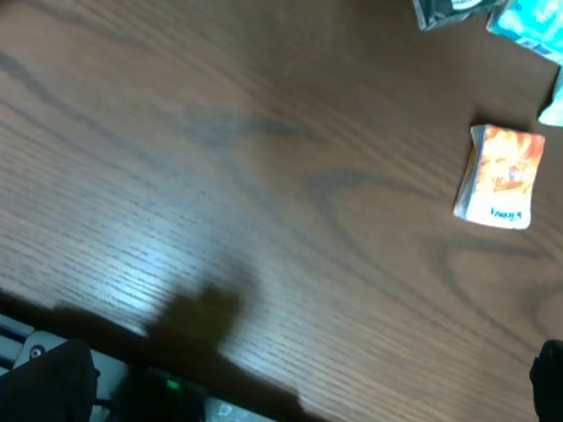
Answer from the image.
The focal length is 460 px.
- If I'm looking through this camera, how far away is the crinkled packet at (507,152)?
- 33.3 cm
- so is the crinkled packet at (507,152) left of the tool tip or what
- no
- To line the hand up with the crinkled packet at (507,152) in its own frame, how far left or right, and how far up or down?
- right 14.5 cm, then down 3.8 cm
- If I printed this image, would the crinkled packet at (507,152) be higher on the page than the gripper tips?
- yes
